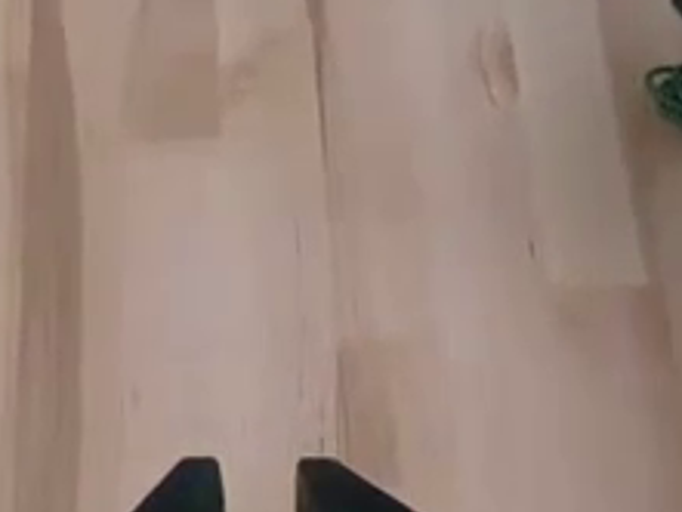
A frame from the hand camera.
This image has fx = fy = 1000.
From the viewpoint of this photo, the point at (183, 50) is 49.0 cm away.
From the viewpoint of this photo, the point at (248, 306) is 43.8 cm away.
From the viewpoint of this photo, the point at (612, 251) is 46.1 cm away.
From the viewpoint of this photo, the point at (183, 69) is 48.6 cm away.
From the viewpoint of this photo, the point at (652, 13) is 51.4 cm away.
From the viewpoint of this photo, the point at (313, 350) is 43.2 cm away.
